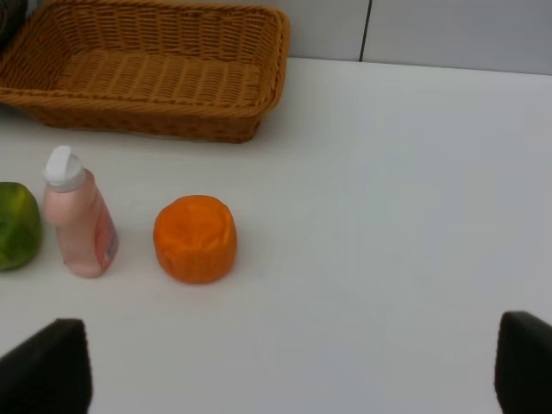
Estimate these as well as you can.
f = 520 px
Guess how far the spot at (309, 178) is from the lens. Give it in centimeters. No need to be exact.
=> The spot at (309, 178) sits about 51 cm away.
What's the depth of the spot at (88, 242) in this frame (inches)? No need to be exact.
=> It's roughly 16 in from the lens.
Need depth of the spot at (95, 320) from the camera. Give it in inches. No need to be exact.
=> Depth: 16 in.
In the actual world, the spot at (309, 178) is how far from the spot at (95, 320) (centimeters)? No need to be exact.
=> Around 23 cm, point to point.
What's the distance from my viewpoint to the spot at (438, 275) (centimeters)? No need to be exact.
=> Somewhere near 44 cm.
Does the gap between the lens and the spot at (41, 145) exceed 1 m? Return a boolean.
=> false
